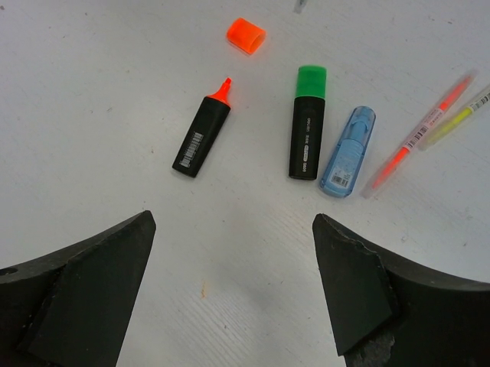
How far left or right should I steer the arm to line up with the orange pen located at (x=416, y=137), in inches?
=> right by 6.0
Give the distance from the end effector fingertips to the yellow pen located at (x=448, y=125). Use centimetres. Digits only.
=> 22.5
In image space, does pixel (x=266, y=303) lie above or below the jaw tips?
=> Below.
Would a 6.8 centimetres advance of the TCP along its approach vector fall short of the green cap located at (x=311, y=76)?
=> Yes.
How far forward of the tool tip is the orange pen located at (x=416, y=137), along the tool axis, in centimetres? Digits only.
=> 11.5
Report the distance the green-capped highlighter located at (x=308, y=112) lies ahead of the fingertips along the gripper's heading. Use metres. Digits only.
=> 0.135
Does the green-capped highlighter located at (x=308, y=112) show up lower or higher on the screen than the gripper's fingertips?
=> Higher.
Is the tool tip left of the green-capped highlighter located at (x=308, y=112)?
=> Yes.
